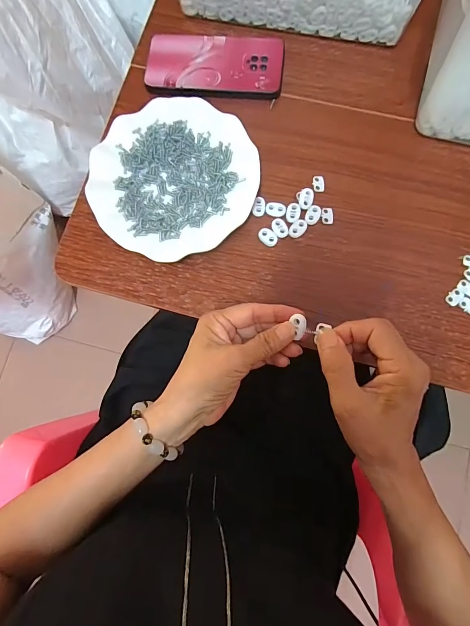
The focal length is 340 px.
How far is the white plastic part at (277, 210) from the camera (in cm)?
37.1
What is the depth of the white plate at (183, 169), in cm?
37.9
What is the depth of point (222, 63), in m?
0.405
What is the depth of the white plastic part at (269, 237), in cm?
36.9
